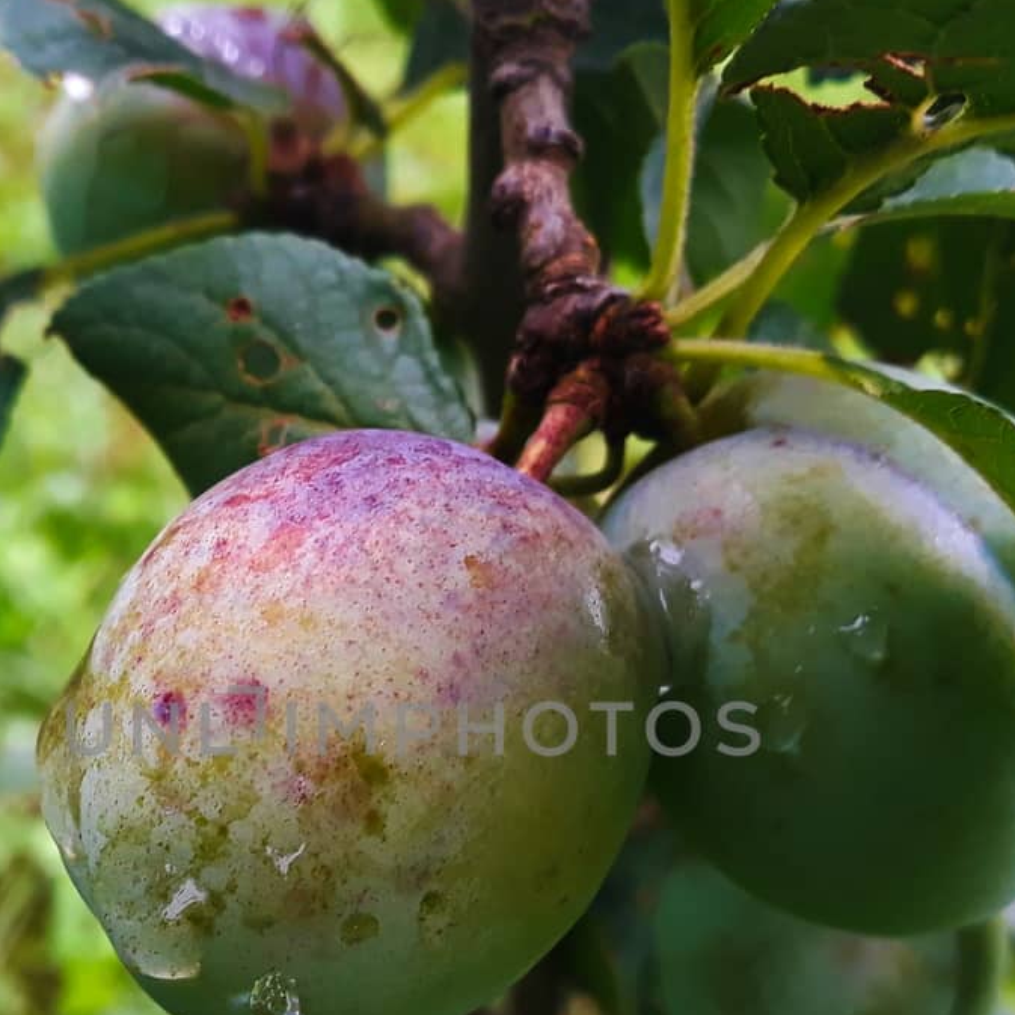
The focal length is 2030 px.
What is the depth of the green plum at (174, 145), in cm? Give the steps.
Edges: (37, 165), (339, 79)
Actual size ≈ 2.7 cm
Size in pixels = √((339 - 37)² + (165 - 79)²) = 314 px
Depth = focal length × actual size / size in pixels = 2030 × 2.7 / 314 = 17.5 cm
